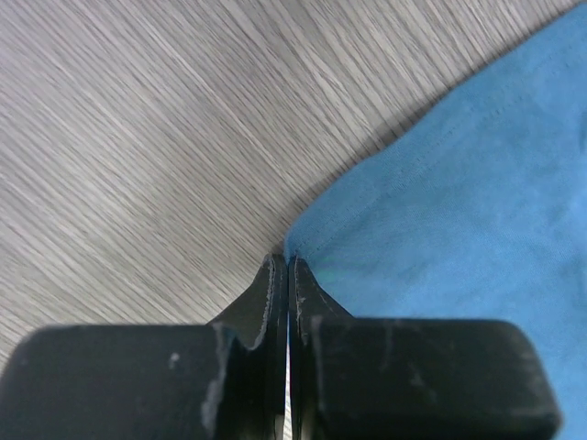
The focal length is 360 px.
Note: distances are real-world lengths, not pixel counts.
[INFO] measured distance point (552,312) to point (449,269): 2.6 in
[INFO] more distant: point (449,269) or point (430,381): point (449,269)
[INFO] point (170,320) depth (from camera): 6.1 in
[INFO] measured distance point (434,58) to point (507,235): 3.4 in
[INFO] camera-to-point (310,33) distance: 5.1 in
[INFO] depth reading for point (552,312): 7.1 in
